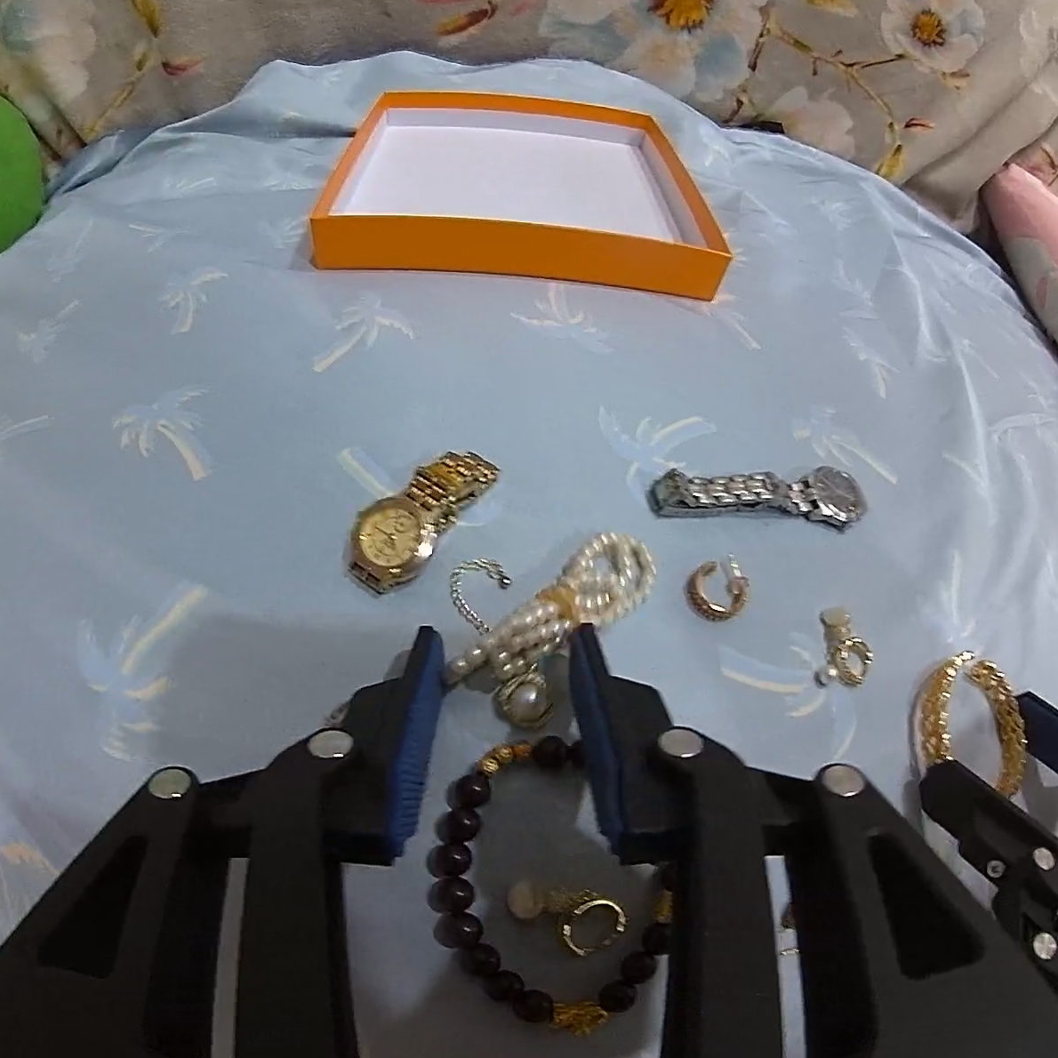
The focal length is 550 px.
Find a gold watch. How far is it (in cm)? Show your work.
Pixel: (396, 533)
Edge pixels: (358, 580), (464, 453)
Size in pixels = sqrt((464 - 358)^2 + (580 - 453)^2) = 165 px
True size: about 4.6 cm
Depth = focal length * true size / size in pixels = 550 * 4.6 / 165 = 15.3 cm
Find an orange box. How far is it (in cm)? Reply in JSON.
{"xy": [476, 183], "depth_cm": 30.9}
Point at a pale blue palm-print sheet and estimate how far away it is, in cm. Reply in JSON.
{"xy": [70, 520], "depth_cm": 13.7}
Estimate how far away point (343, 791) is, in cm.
7.0
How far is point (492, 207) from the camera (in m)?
0.29
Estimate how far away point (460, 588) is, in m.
0.14
